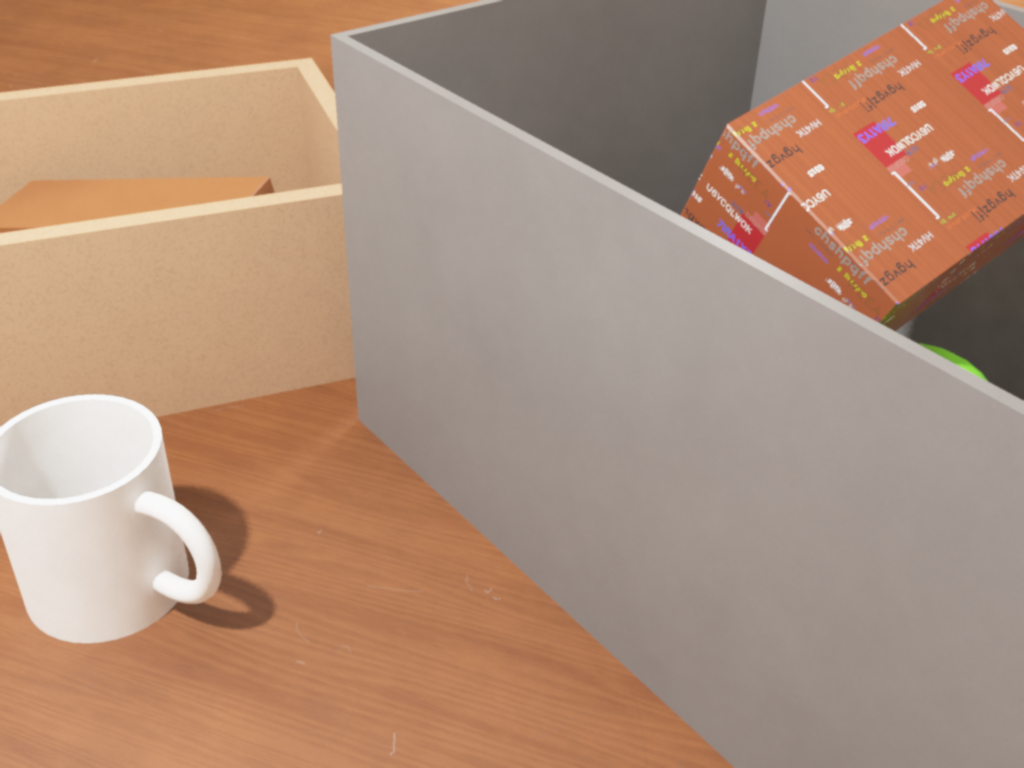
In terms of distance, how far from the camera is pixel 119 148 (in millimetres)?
741

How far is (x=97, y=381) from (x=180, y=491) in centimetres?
8.1

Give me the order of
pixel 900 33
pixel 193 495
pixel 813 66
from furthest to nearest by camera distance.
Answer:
pixel 813 66
pixel 193 495
pixel 900 33

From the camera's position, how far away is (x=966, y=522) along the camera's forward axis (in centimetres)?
32.6

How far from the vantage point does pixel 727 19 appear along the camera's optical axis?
67.0 centimetres

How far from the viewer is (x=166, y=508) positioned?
1.565ft

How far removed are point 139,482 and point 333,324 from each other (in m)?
0.20

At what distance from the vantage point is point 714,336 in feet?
1.26

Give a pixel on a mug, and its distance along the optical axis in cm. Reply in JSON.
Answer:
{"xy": [105, 534], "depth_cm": 47.9}

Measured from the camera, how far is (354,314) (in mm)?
601

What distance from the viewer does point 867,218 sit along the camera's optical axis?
441 mm

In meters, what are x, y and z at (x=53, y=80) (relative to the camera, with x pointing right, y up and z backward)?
(-0.415, 0.275, -1.036)

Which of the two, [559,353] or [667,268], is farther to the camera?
[559,353]

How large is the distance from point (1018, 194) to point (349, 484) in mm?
346

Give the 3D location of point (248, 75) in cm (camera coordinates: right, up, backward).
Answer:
(-17.1, 20.1, -74.5)

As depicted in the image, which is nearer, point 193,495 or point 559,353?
point 559,353

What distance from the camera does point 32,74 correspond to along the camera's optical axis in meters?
1.05

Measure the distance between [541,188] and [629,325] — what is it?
6.2 centimetres
